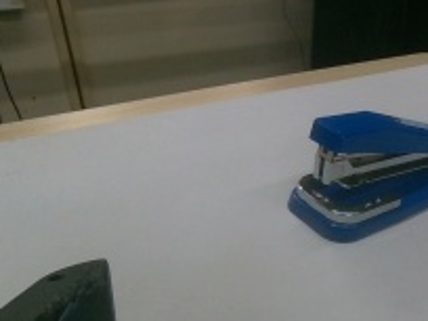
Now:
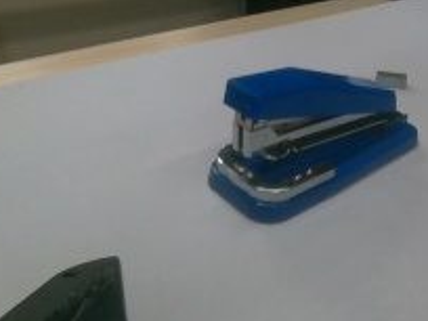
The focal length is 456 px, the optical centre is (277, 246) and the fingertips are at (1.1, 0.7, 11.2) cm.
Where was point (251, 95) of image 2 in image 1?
[334, 132]
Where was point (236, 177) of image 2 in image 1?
[314, 201]
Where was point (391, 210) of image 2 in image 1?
out of view
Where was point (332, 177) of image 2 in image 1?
[398, 206]
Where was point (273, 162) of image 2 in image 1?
[348, 190]
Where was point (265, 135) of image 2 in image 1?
[342, 166]
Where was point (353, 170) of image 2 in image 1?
[417, 202]
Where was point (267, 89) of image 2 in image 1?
[347, 127]
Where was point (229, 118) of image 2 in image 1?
[313, 151]
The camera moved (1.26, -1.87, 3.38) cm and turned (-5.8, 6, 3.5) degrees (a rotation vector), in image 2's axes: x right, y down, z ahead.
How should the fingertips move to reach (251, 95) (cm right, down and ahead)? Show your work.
In image 1: (334, 132)
Lens distortion: small
Without the rotation = (334, 132) rotated by (5.8, -6, -3.5) degrees = (278, 81)
Shift in x = 278 - 251 = 27 px
Pixels from centre = 278 - 277 = 1 px
Depth = (focal length * move right - pixels from centre * move ahead) / shift = (456 * 1.26 - 1 * 3.38) / 27 = (574.56 - 3.38) / 27 = 571.18 / 27 = 21.2 cm
Right of the camera = (x - centre x) * depth / focal length = (251 - 277) * 21.2 / 456 = -1.2 cm
Down from the camera = (y - centre y) * depth / focal length = (95 - 246) * 21.2 / 456 = -7.0 cm
From the fingertips = (right, down, depth) - fingertips = (-1.2, -7.0, 21.2) - (1.1, 0.7, 11.2) = (-2.3, -7.7, 10.0) cm
Between the fingers? no
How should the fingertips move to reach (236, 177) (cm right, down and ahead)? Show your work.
In image 1: (314, 201)
Lens distortion: small
Without the rotation = (314, 201) rotated by (5.8, -6, -3.5) degrees = (262, 153)
Shift in x = 262 - 236 = 26 px
Pixels from centre = 262 - 277 = -15 px
Depth = (focal length * move right - pixels from centre * move ahead) / shift = (456 * 1.26 - (-15) * 3.38) / 26 = (574.56 - (-50.7)) / 26 = 625.26 / 26 = 24.0 cm
Right of the camera = (x - centre x) * depth / focal length = (236 - 277) * 24.0 / 456 = -2.2 cm
Down from the camera = (y - centre y) * depth / focal length = (177 - 246) * 24.0 / 456 = -3.6 cm
From the fingertips = (right, down, depth) - fingertips = (-2.2, -3.6, 24.0) - (1.1, 0.7, 11.2) = (-3.3, -4.3, 12.8) cm
Between the fingers? no
